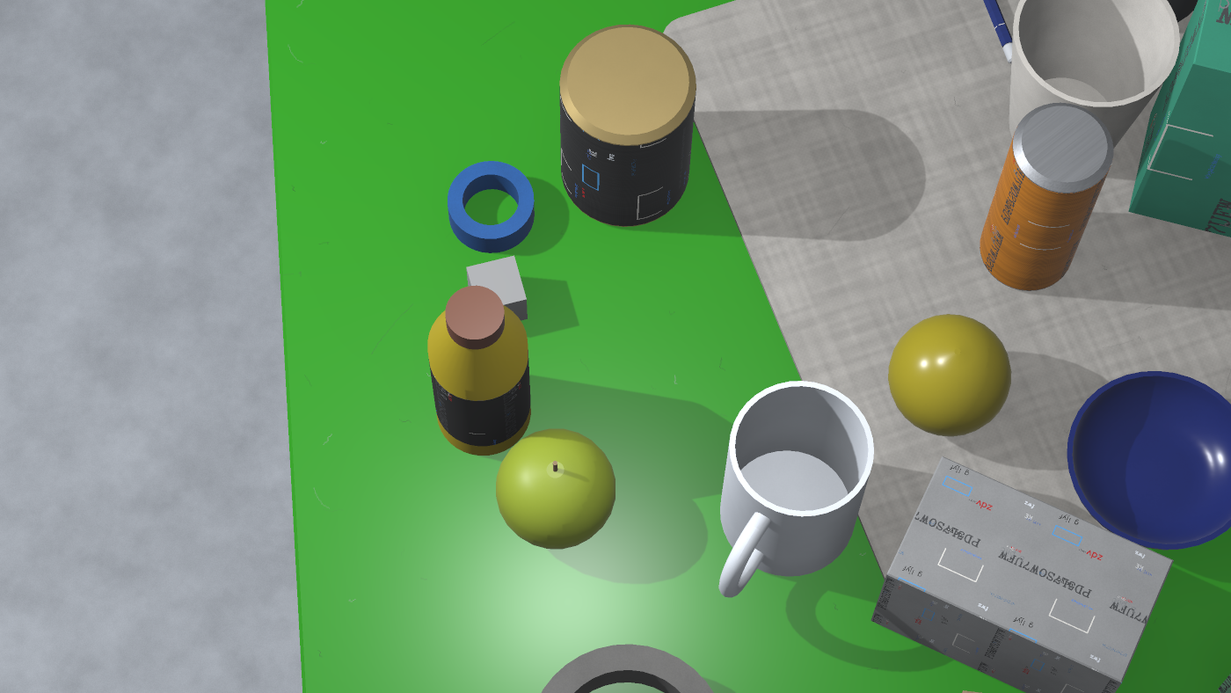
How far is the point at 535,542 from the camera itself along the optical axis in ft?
4.637

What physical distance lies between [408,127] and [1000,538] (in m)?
0.430

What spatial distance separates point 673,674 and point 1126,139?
0.423 meters

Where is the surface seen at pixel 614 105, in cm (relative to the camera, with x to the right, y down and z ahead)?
(-0.1, -12.9, 142.6)

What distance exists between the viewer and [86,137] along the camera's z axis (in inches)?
94.72

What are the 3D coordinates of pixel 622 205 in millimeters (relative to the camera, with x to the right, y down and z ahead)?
(4, -79, 1489)

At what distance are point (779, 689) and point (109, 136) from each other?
1.192m

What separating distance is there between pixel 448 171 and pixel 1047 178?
0.355 meters

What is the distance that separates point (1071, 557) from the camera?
1356mm

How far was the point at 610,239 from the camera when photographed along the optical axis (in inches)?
59.70

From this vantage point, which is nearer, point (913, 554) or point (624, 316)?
point (913, 554)

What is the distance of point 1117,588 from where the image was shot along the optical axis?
135.0 cm

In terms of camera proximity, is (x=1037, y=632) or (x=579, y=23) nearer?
(x=1037, y=632)

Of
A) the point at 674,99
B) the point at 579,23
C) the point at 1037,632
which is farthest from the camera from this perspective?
the point at 579,23

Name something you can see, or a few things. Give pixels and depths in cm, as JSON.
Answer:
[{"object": "cup", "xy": [1091, 57], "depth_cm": 153.1}, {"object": "can", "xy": [626, 124], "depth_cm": 142.1}]

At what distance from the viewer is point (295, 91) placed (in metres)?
1.551

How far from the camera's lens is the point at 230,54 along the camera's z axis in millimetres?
2441

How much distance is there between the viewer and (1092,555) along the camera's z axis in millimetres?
1357
